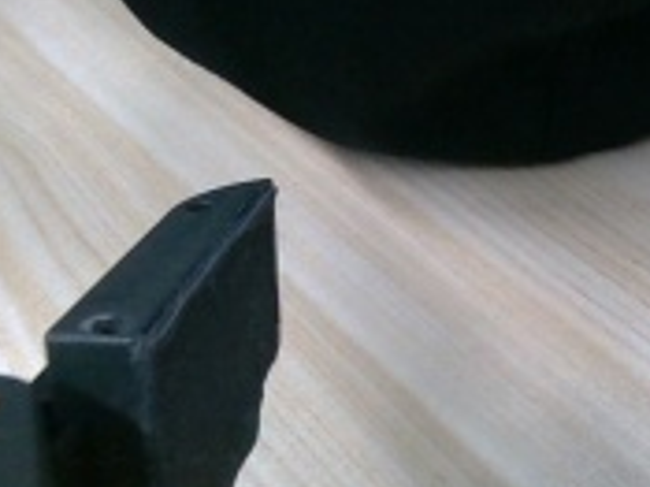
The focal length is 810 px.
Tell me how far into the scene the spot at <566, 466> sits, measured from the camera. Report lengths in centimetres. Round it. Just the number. 12
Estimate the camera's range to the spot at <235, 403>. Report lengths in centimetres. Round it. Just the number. 9
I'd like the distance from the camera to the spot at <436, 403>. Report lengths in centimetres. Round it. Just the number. 14
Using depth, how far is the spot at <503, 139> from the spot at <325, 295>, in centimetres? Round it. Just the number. 5
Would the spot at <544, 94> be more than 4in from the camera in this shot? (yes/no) yes
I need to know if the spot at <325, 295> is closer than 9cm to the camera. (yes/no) no
